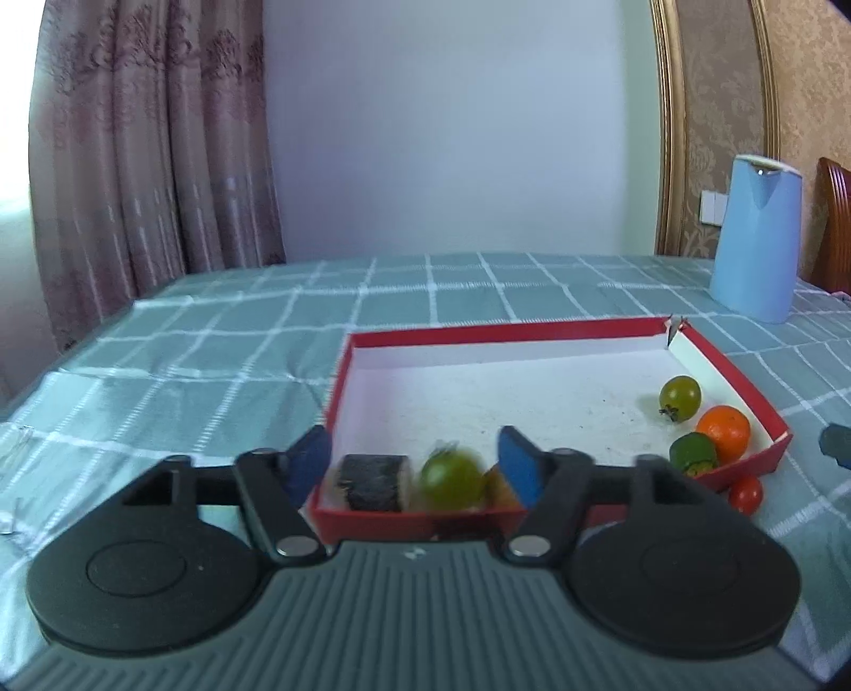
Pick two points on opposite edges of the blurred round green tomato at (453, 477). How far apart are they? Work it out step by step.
Physical size ≈ 3.7 cm
Opposite edges: (415, 479), (487, 476)
Size in pixels = √((487 - 415)² + (479 - 476)²) = 72 px
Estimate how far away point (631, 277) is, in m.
0.541
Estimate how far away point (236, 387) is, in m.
0.315
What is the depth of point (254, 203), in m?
1.176
